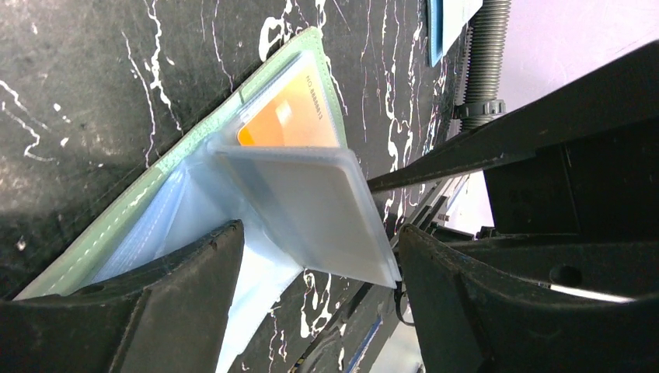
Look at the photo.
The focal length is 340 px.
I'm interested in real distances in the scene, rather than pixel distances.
How far would I have to move to get from the spot at pixel x=162, y=354 to the spot at pixel x=184, y=346 in a straight line?
0.013m

Is the spot at pixel x=530, y=40 more remote from the camera than the spot at pixel x=162, y=354?
yes

Which is at less depth: the spot at pixel x=348, y=203 or the spot at pixel x=568, y=56?
the spot at pixel x=348, y=203

Measure how far the spot at pixel x=530, y=40 and the spot at pixel x=568, y=56 are from each other.
0.064m

Has the spot at pixel x=184, y=346 got more than 0.07m of space between it and the camera?
yes

For this image, determine the depth of the spot at pixel x=26, y=234.
0.088m

Give me the direct distance from the spot at pixel x=26, y=234 to the spot at pixel x=100, y=321.
0.052m

